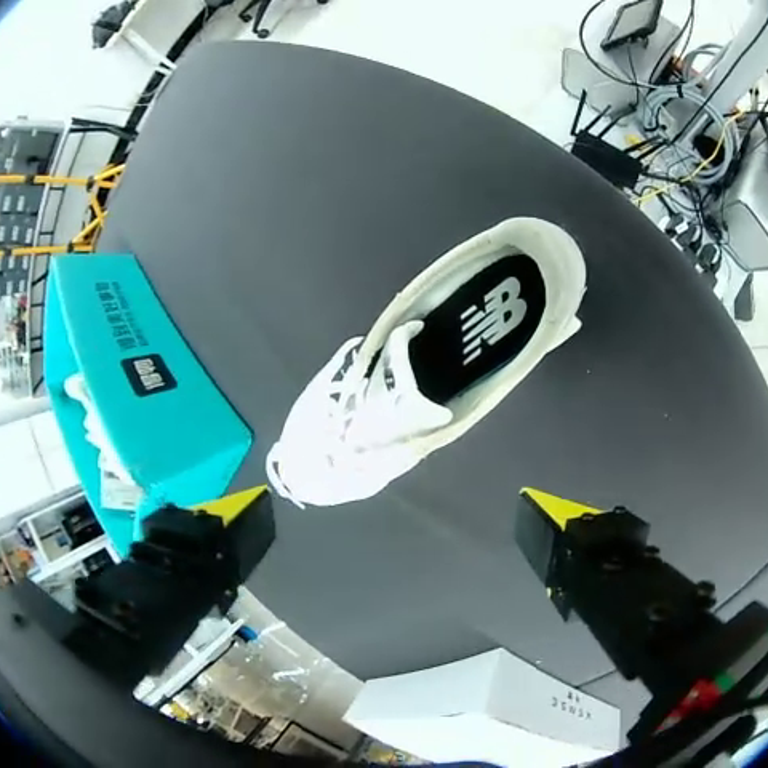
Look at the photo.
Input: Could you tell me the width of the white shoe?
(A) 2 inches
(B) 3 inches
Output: B
